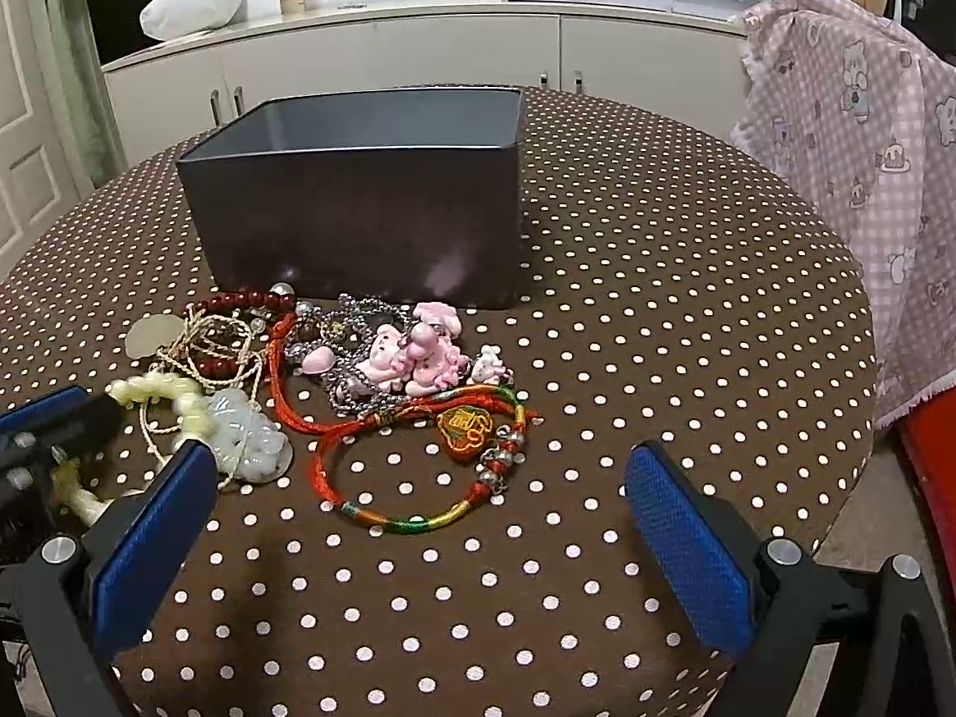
- Please identify which of the box and the pendant near [462, 427] is nearest the camera.
- The pendant is the nearer one.
- Do you know how wide the pendant near [462, 427] is?
- That'd be about 1.6 cm.
